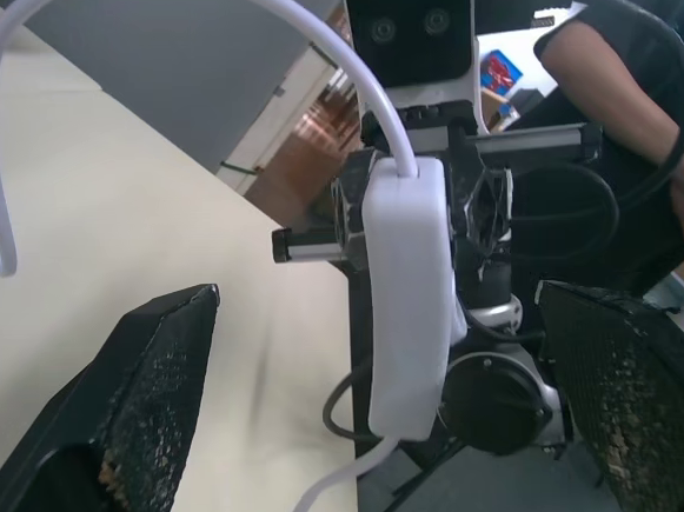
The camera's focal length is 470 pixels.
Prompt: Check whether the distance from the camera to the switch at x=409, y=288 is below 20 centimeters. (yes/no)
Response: Yes.

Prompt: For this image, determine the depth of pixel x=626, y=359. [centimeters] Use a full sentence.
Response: The distance from the camera to pixel x=626, y=359 is 7.1 centimeters.

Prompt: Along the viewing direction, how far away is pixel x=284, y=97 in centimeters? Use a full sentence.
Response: Pixel x=284, y=97 is at a depth of 111.3 centimeters.

